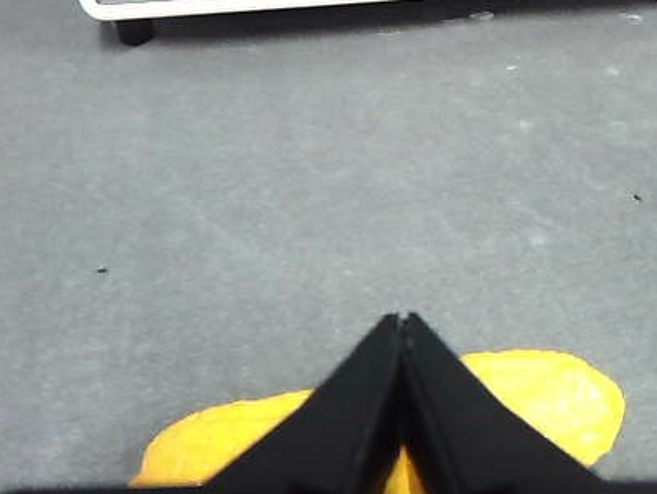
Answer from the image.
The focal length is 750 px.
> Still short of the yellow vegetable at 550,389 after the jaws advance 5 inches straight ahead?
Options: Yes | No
No
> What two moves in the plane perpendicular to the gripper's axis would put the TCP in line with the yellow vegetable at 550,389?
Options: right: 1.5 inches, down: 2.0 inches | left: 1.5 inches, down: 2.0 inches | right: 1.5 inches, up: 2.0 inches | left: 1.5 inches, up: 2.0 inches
right: 1.5 inches, down: 2.0 inches
